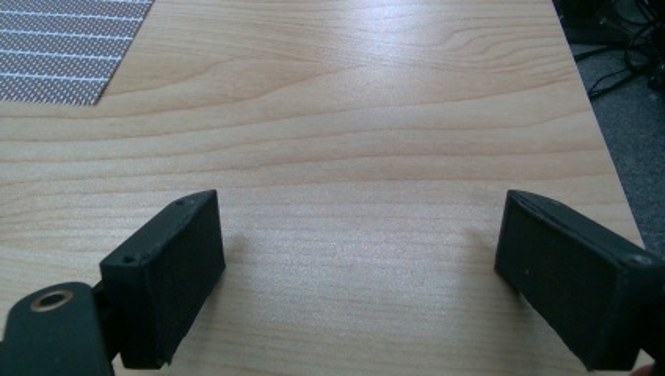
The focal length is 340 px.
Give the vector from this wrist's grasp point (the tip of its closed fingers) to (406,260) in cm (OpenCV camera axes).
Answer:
(1.4, 1.5, -1.0)

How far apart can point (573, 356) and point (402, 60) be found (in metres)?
0.12

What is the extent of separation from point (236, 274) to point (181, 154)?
0.05m

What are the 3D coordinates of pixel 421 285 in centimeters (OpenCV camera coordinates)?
(2.6, 2.9, 9.9)

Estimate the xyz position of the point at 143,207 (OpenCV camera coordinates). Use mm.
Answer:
(-61, 7, 111)

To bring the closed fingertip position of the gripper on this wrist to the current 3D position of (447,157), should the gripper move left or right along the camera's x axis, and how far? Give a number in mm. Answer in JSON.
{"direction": "right", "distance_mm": 32}

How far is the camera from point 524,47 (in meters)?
0.15

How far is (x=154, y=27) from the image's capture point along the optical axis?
152 mm

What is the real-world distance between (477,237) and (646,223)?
1133mm

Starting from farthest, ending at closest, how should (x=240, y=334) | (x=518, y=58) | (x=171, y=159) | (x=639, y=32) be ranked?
(x=639, y=32) → (x=518, y=58) → (x=171, y=159) → (x=240, y=334)

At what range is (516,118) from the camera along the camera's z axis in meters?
0.13

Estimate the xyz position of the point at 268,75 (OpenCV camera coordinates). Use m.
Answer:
(-0.025, -0.045, 0.138)

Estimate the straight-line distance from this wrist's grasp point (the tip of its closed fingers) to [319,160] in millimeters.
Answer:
22

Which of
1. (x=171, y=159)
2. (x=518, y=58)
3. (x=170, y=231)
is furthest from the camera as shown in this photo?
(x=518, y=58)

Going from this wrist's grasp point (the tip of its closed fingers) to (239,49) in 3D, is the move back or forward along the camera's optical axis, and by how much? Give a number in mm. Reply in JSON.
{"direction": "forward", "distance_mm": 33}

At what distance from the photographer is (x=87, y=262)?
10.2 centimetres

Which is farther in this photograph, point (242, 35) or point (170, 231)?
point (242, 35)

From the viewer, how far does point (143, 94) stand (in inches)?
5.24

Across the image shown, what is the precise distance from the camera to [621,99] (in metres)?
1.13

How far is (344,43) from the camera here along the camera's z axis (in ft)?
0.48

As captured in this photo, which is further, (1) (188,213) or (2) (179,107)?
(2) (179,107)

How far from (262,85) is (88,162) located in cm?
6.8

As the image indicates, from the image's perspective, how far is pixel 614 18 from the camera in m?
1.32

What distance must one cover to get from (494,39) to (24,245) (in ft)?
0.63

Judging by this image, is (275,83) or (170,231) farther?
(275,83)

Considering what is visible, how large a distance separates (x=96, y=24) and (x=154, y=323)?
154 mm

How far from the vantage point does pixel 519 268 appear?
3.16 inches
